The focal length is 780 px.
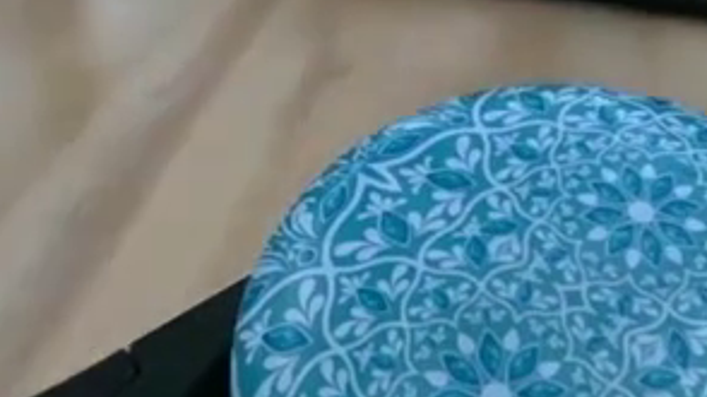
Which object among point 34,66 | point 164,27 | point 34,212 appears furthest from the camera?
point 164,27

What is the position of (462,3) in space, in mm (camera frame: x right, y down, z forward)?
(73, -129, 507)

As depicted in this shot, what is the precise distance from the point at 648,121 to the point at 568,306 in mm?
25

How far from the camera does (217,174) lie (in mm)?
343

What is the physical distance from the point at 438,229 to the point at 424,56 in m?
0.38

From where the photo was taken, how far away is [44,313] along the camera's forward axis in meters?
0.28

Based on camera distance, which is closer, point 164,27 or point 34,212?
point 34,212

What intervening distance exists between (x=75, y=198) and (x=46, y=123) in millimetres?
59

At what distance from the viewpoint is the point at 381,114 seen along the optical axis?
15.33 inches

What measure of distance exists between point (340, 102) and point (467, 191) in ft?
1.07

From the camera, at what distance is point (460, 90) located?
0.41 metres

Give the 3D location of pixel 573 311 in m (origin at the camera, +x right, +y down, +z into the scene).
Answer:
(0.019, 0.010, 0.065)

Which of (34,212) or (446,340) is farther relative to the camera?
(34,212)

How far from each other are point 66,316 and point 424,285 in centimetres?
23.2

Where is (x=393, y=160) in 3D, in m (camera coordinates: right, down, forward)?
(0.004, -0.004, 0.079)

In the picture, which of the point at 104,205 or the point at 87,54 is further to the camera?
the point at 87,54

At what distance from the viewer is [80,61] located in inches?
16.30

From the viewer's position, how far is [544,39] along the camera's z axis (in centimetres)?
47.1

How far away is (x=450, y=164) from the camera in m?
0.08

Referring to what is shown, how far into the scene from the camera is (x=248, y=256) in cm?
30.2

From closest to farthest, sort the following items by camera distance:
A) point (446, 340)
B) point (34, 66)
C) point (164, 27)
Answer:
point (446, 340) → point (34, 66) → point (164, 27)

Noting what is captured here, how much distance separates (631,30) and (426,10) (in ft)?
0.45

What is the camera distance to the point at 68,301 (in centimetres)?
28.1
